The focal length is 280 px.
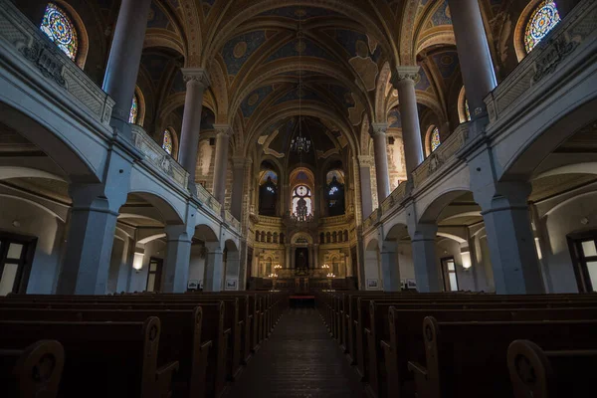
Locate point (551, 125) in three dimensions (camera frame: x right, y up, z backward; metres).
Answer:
(4.09, 1.18, -4.55)

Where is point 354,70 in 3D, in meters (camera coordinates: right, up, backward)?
(3.46, 7.93, -17.36)

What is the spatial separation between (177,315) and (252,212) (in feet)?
76.1

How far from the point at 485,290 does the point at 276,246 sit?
17801mm

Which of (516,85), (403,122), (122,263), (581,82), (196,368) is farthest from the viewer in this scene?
(122,263)

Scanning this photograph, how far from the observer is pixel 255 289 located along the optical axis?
850 inches

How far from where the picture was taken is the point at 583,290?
9.17 meters

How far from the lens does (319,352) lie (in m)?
4.98

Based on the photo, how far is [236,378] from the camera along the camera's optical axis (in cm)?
363

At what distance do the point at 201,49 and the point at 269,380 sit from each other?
13145 millimetres

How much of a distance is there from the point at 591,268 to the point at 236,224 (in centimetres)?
1667

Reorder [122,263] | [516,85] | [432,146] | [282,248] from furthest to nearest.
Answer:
[282,248] → [432,146] → [122,263] → [516,85]

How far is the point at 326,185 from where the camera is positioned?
29859 mm

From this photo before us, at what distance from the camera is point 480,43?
733 centimetres

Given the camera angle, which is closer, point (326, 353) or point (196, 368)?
point (196, 368)

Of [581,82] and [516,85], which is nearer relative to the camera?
[581,82]

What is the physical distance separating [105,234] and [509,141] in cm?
847

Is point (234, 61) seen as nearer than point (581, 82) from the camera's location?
No

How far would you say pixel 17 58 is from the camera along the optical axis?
4105mm

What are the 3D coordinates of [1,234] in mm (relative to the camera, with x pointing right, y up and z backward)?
(-9673, -1150, -9188)

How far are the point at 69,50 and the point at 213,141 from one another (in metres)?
11.5

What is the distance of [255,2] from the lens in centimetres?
1366

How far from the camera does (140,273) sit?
16469 mm
